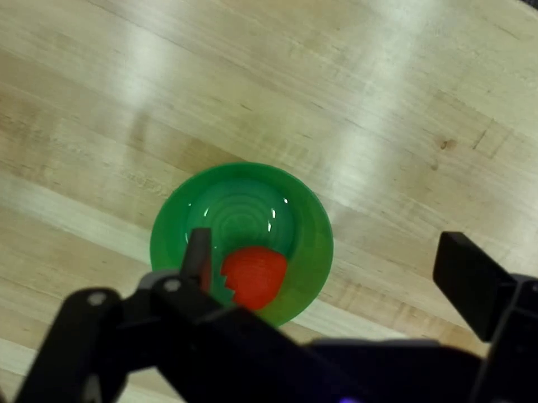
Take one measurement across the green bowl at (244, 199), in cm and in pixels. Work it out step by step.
True span ~ 12.5 cm
Edges: (169, 196), (328, 274)
Span in pixels = sqrt((328 - 169)**2 + (274 - 196)**2) = 177 px
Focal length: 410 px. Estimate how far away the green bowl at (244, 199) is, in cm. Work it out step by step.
Distance from the camera = focal length * true span / span in pixels = 410 * 12.5 / 177 = 29.0 cm
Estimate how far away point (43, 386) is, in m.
0.078
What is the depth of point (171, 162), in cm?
30.0
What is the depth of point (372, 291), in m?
0.335
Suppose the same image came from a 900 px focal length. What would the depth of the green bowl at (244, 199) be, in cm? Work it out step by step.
Distance from the camera = focal length * true span / span in pixels = 900 * 12.5 / 177 = 63.6 cm
